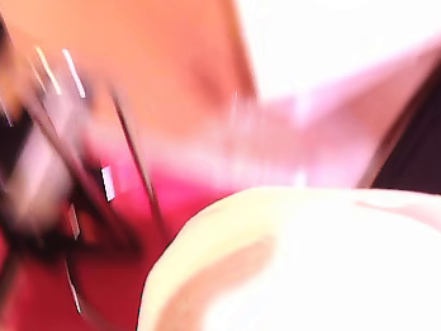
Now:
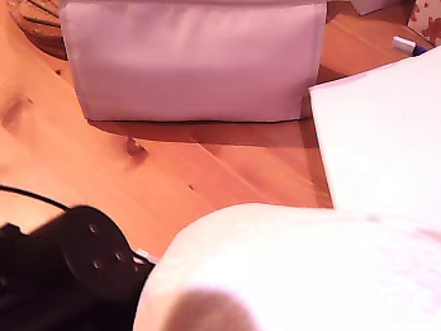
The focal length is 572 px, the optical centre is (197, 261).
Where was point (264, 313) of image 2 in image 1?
moved
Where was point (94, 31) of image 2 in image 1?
out of view
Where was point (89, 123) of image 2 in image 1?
out of view
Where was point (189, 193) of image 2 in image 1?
out of view
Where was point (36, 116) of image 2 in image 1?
out of view
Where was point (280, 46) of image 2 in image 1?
out of view
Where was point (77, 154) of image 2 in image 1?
out of view
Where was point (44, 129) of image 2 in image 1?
out of view
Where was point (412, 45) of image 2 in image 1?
out of view
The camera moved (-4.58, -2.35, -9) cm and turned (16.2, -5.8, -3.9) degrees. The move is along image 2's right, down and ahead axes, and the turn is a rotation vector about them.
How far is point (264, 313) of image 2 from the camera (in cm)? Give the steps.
Same point in image 1: it moved, so can't triangulate
Depth by eye ≈ 9.5 cm
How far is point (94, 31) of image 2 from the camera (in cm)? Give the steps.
Same point in image 1: out of view, so can't triangulate
Depth by eye ≈ 58.5 cm
